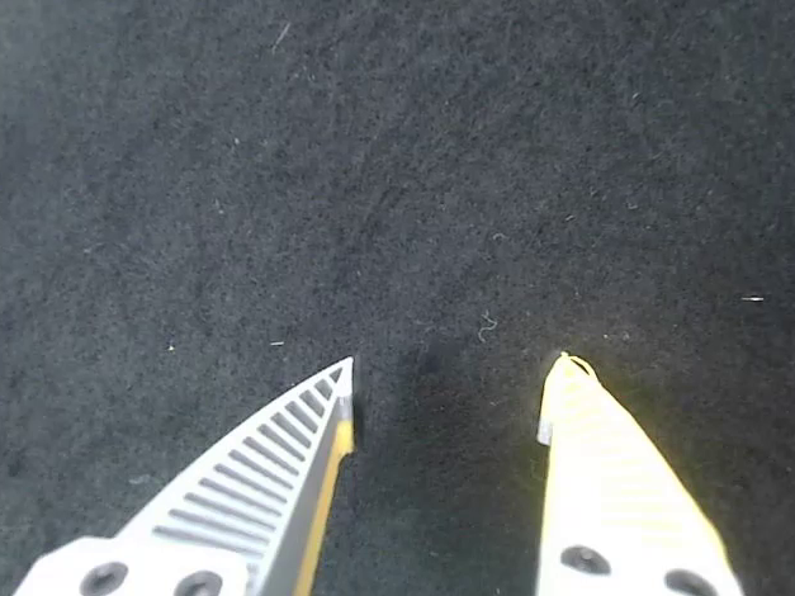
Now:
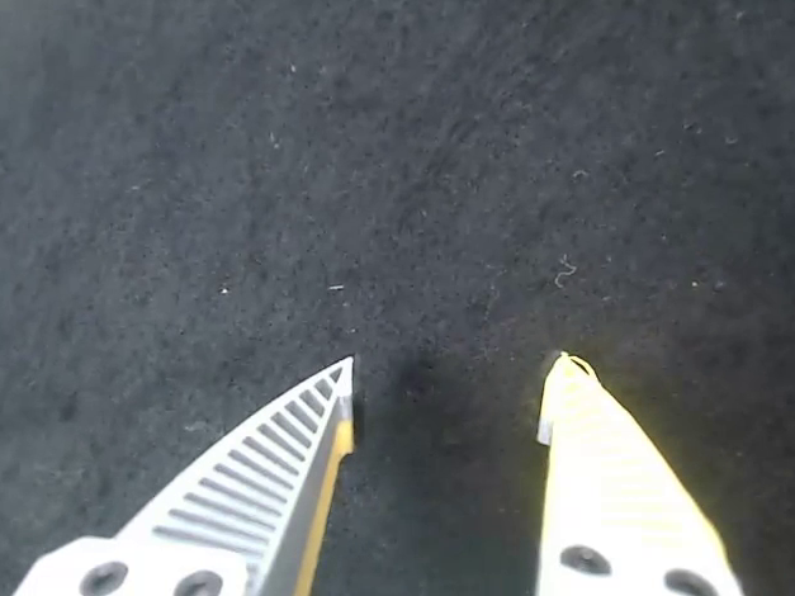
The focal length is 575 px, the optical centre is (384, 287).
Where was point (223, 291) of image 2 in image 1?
[170, 348]
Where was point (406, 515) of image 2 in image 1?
[344, 563]
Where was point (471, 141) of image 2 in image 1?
[400, 207]
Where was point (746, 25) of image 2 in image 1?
[642, 104]
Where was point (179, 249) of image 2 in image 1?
[128, 308]
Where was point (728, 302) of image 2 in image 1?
[636, 352]
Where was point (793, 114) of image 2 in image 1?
[687, 182]
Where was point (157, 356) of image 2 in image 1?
[105, 412]
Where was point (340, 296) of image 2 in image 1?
[280, 351]
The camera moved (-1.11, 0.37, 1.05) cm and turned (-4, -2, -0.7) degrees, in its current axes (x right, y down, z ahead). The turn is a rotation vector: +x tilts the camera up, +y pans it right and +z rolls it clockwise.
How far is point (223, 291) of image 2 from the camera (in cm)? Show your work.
Match in image 1: (170, 348)
Lens distortion: small
Corrected for the turn = (170, 348) rotated by (4, 2, 0.7) degrees = (193, 305)
Shift in x = 193 − 223 = -30 px
Pixels from centre = 193 − 384 = -191 px
Depth = (focal length × move right − pixels from centre × move ahead) / shift = (575 × (-1.11) − (-191) × 1.05) / (-30) = (-638.25 − (-200.55)) / (-30) = -437.7 / (-30) = 14.6 cm
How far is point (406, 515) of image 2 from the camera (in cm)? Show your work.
Match in image 1: (344, 563)
Lens distortion: small
Corrected for the turn = (344, 563) rotated by (4, 2, 0.7) degrees = (362, 514)
Shift in x = 362 − 406 = -44 px
Pixels from centre = 362 − 384 = -22 px
Depth = (focal length × move right − pixels from centre × move ahead) / shift = (575 × (-1.11) − (-22) × 1.05) / (-44) = (-638.25 − (-23.1)) / (-44) = -615.15 / (-44) = 14.0 cm
